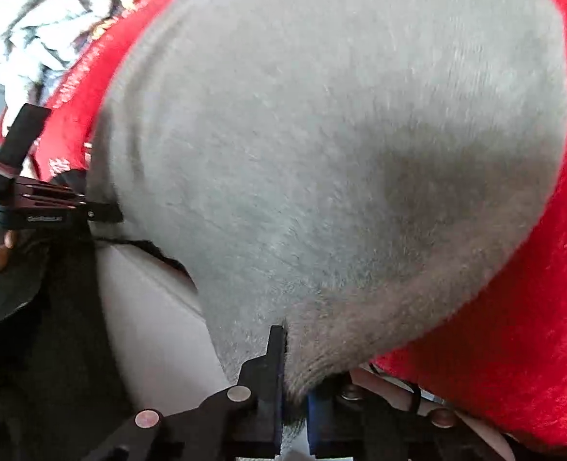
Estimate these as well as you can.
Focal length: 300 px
[request] which one is more distant the point at (277, 375) or the point at (188, 183)
Answer in a sentence.
[reply] That's the point at (188, 183).
[request] Does the camera see the point at (326, 90) from a shorter distance than the point at (222, 53)? True or false?
[reply] true
[request] Tell me the distance from the camera to the point at (293, 397). Measure in m. Tell me briefly.
[reply] Close to 0.086 m.
[request] Could you estimate how far the point at (292, 22) is from the camera in m? Answer in a sentence.
[reply] It's roughly 0.151 m from the lens.
[request] Estimate the true distance between the point at (188, 183) and the point at (292, 22). Measure in m. Tell me briefly.
[reply] Straight line: 0.121 m.
